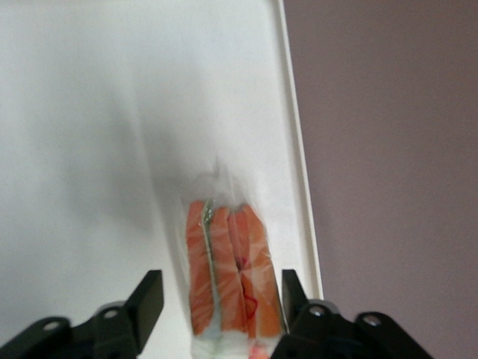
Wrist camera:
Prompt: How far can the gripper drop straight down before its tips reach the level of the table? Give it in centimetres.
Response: 7.0

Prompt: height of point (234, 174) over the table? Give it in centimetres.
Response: 0.0

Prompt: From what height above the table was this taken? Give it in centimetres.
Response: 22.4

